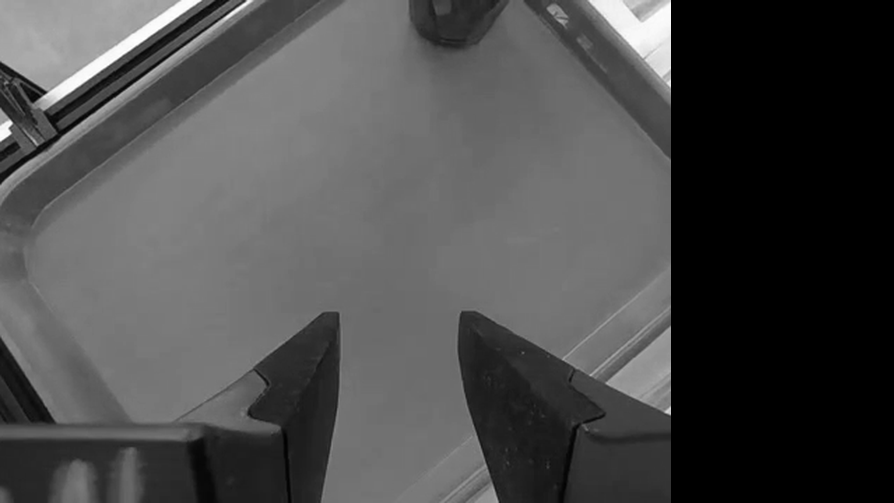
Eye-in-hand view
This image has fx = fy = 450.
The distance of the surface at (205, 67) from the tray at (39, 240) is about 172mm.
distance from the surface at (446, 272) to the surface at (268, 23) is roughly 224mm
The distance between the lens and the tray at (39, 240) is 338mm.
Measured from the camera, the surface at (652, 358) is 297mm away.
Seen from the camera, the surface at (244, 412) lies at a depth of 61mm.
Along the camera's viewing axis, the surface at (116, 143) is 339mm out.
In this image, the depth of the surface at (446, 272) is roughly 314mm.
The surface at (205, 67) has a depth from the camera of 336mm.
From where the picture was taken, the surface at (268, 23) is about 335mm away.
